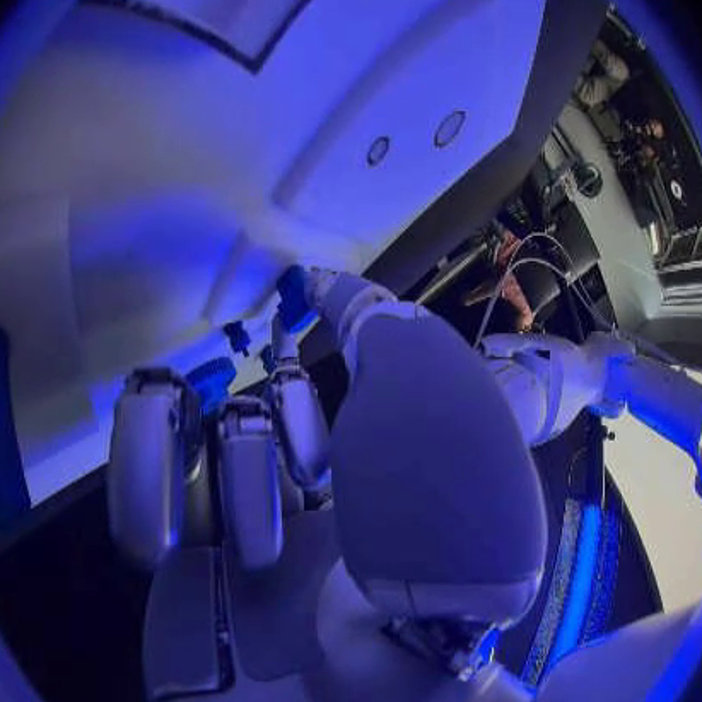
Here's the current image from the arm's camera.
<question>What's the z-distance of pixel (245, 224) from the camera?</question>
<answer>Depth: 8.1 cm.</answer>
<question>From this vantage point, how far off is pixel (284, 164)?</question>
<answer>Around 7.2 cm.</answer>
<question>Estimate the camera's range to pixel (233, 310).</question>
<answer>11.8 cm, roughly.</answer>
